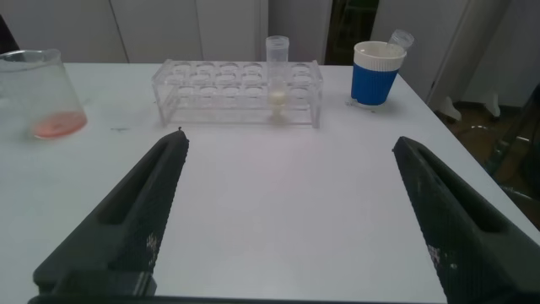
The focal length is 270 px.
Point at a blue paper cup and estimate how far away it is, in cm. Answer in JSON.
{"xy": [381, 70], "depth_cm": 40.7}
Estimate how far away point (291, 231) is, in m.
0.273
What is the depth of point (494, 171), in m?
1.044
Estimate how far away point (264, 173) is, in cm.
33.6
